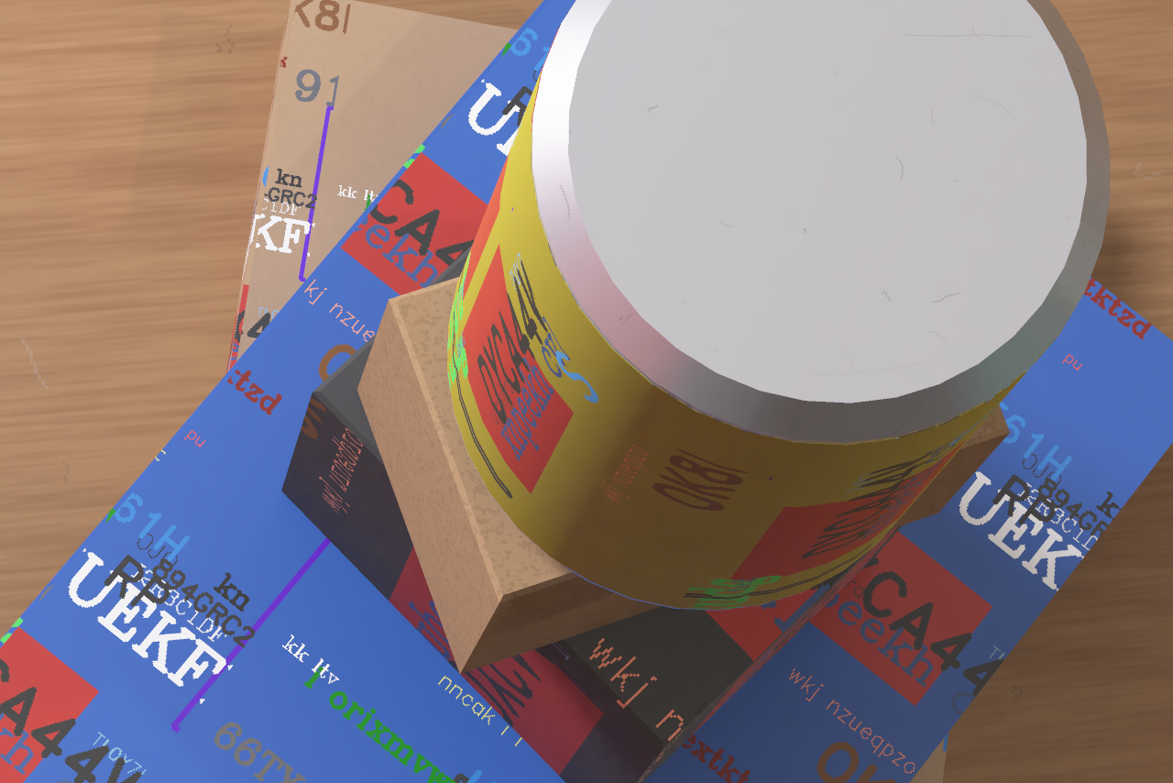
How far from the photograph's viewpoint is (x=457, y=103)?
85.7 cm

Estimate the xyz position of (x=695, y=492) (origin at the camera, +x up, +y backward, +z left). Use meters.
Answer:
(-0.013, -0.642, -0.014)

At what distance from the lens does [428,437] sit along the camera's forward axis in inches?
28.37

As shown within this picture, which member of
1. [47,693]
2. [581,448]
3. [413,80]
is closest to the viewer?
[581,448]

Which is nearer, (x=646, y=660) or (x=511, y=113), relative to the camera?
(x=646, y=660)

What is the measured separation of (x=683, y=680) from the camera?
0.764 metres

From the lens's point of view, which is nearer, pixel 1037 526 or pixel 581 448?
pixel 581 448

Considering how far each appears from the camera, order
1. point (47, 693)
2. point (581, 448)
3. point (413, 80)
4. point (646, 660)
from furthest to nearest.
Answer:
point (413, 80)
point (47, 693)
point (646, 660)
point (581, 448)

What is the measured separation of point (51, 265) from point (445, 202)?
0.270 feet

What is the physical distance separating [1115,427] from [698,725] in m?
0.097

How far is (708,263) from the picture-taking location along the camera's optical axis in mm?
608

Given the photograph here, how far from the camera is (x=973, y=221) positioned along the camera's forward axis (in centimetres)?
61.4

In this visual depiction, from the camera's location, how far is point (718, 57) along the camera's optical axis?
2.016 ft

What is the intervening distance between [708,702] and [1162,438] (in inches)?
5.13

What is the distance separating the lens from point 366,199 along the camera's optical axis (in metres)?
0.873

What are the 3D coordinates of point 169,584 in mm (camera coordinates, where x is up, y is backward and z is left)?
(-33, -828, 70)

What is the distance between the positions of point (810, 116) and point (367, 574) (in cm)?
23.4

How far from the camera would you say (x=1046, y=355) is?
2.816ft

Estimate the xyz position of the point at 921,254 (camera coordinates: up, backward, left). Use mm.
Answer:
(17, -612, -42)

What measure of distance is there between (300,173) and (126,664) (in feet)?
0.332

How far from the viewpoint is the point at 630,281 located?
0.606 metres

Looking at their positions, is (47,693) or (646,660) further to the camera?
(47,693)
